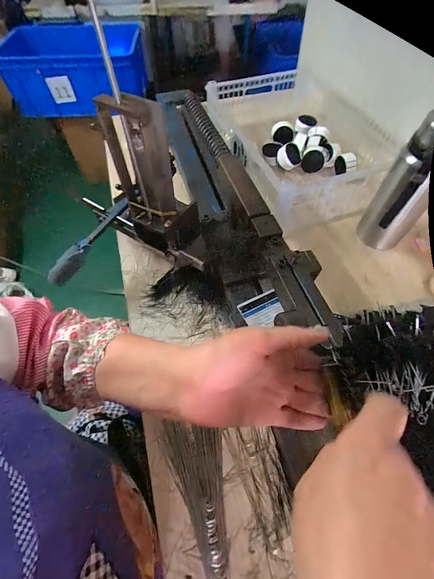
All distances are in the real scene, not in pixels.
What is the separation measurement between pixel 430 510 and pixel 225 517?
250 millimetres

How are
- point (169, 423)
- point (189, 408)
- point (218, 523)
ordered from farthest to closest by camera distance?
point (169, 423) → point (218, 523) → point (189, 408)

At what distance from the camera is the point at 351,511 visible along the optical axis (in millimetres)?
131

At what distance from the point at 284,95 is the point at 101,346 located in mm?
791

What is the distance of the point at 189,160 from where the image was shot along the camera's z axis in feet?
2.287

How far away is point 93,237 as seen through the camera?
436 millimetres

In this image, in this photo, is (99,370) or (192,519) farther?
(192,519)

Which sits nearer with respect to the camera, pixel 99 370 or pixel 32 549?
pixel 32 549

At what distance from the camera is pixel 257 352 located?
8.08 inches

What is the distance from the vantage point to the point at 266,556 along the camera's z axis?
298mm

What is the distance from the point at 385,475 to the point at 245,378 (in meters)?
0.100

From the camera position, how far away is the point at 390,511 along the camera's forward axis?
130 millimetres

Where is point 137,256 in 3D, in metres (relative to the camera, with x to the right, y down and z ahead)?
(-0.149, -0.061, 0.515)

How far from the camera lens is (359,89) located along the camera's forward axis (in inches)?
30.66

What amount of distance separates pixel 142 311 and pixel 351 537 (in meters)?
0.384

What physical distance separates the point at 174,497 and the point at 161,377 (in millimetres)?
204

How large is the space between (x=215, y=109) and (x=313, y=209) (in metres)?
0.401

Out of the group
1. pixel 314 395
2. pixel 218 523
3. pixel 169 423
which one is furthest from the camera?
pixel 169 423

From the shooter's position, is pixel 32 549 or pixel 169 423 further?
pixel 169 423

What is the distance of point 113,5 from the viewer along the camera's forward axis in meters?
1.037

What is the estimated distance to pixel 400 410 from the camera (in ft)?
0.549

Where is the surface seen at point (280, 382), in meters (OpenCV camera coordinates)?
(0.053, 0.078, 0.232)

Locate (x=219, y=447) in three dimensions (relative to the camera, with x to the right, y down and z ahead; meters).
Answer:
(0.003, 0.200, 0.351)
